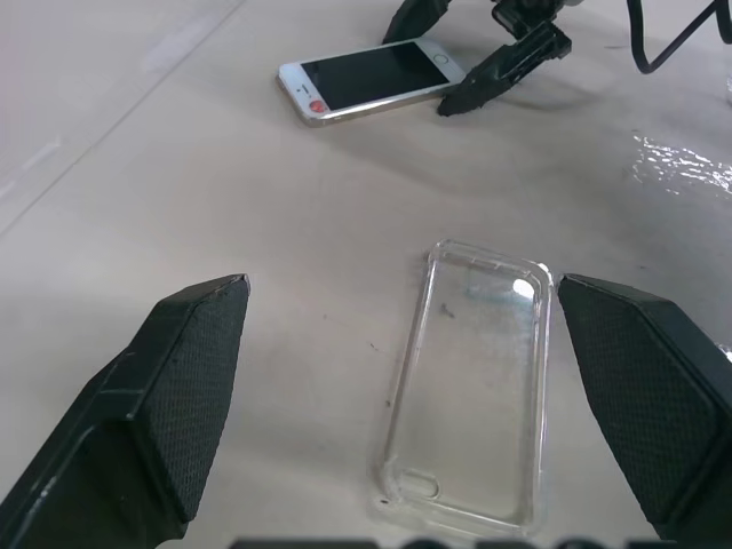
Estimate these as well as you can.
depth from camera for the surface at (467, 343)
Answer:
roughly 19.8 centimetres
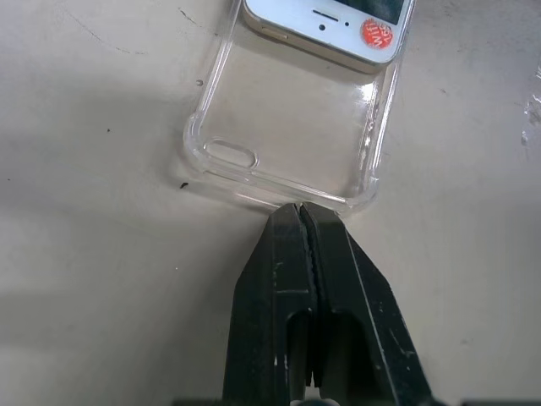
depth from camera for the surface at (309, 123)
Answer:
roughly 10.8 centimetres
